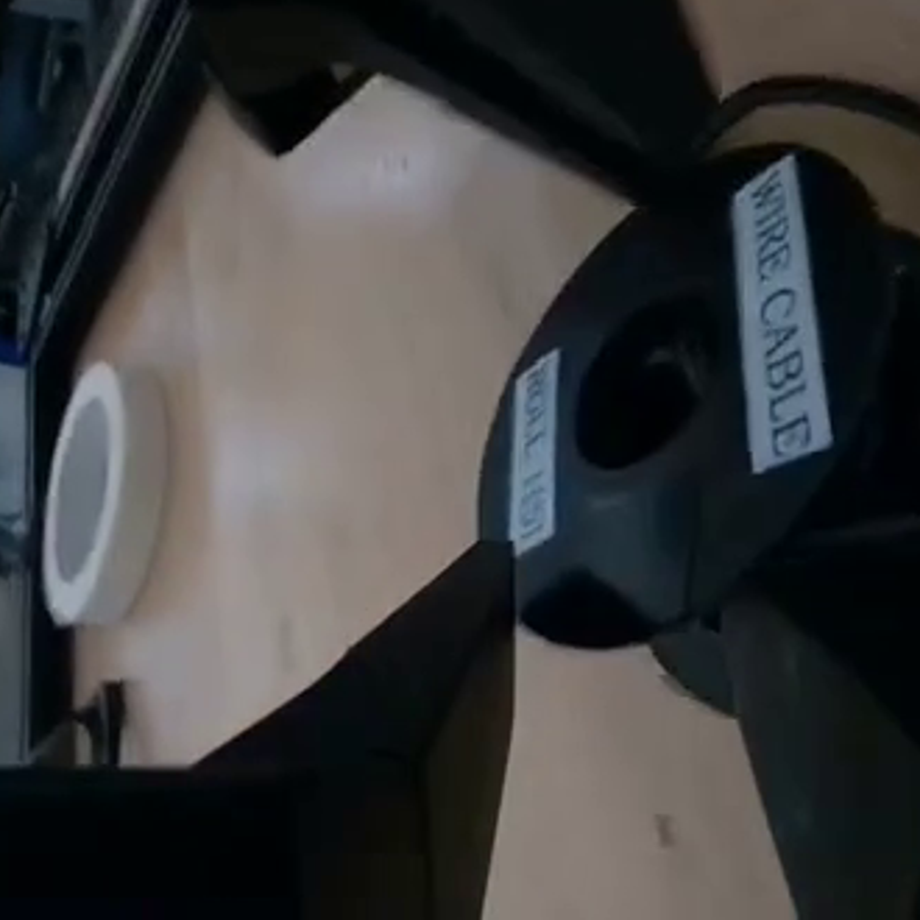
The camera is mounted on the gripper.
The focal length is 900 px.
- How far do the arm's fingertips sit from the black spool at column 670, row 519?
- Around 12 millimetres to the black spool at column 670, row 519.
